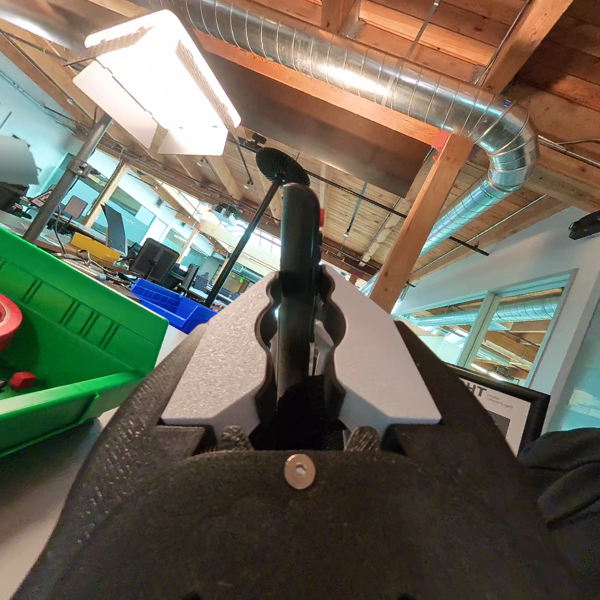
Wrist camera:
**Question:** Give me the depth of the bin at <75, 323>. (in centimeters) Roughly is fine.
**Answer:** 25cm.

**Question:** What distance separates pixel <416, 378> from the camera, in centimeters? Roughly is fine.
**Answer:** 7cm.

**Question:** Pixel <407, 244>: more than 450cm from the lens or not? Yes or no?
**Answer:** No.

